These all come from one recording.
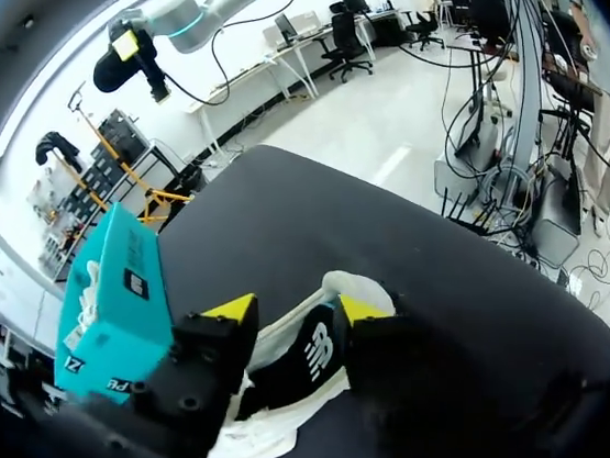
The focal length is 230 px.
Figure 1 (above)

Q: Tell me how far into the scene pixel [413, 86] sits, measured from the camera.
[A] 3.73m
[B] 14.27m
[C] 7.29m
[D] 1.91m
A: D
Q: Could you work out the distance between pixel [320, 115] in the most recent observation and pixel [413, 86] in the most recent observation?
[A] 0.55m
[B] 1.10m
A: B
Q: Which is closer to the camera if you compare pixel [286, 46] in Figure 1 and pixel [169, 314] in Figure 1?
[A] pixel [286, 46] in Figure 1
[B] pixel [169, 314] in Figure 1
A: B
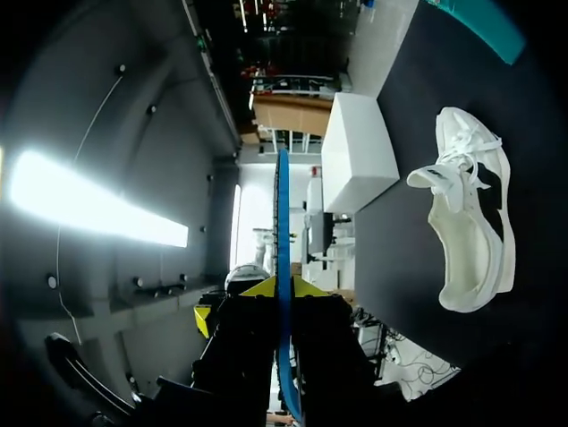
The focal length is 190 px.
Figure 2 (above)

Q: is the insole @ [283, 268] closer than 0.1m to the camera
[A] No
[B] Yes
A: B
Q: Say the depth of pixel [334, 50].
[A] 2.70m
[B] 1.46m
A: A
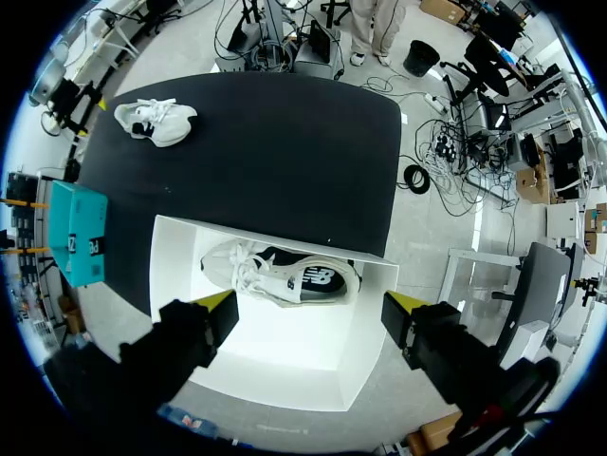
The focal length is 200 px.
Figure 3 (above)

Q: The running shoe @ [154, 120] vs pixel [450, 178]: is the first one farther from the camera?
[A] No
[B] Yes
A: A
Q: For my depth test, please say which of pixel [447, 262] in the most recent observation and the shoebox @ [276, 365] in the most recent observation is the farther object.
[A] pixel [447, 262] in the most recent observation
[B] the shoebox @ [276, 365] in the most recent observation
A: A
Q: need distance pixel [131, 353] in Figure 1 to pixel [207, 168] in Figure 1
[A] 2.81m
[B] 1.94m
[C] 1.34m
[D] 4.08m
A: A
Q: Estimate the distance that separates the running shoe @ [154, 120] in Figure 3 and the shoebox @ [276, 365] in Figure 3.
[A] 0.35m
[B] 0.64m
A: B
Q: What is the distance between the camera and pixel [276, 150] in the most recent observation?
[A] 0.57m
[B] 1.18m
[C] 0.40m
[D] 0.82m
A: C
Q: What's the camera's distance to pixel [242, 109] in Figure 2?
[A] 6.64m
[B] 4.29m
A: B
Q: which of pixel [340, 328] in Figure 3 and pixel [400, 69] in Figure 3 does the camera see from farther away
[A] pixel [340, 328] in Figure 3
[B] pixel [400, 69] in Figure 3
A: B
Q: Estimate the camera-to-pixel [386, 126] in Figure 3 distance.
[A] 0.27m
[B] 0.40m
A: B
